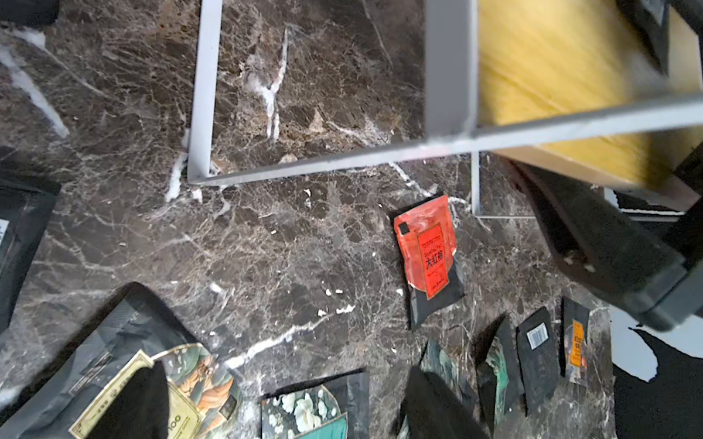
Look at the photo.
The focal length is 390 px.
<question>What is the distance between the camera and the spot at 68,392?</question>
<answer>~6.4 inches</answer>
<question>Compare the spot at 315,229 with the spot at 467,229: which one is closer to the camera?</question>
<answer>the spot at 315,229</answer>
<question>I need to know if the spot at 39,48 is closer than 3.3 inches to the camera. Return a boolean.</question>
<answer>false</answer>
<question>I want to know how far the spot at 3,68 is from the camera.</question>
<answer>~5.6 inches</answer>
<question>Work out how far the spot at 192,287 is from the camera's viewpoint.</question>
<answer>~8.0 inches</answer>
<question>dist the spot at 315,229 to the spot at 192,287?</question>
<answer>~3.4 inches</answer>
